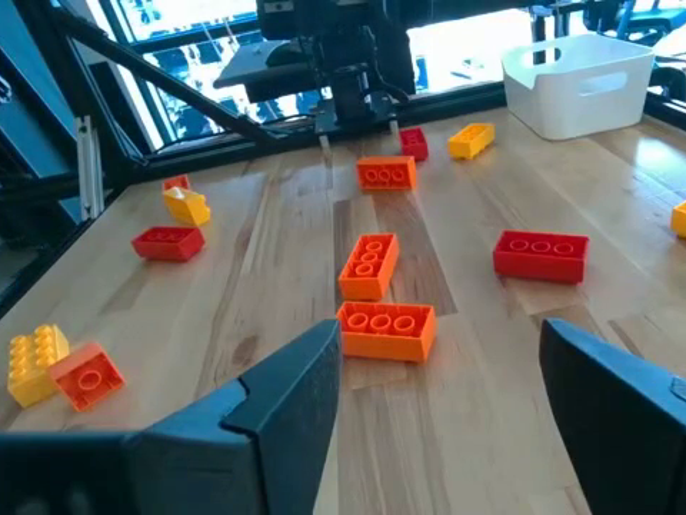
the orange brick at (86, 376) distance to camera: 12.0 inches
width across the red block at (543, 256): 1.4 inches
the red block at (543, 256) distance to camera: 13.0 inches
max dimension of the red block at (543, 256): 2.5 inches
